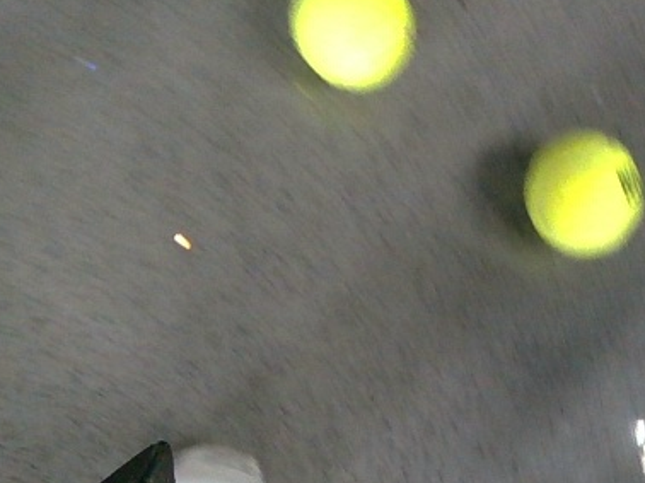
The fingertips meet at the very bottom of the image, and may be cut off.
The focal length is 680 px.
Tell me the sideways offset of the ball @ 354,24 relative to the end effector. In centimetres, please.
Left by 2.4 cm
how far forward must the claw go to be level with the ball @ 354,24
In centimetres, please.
Approx. 35.0 cm
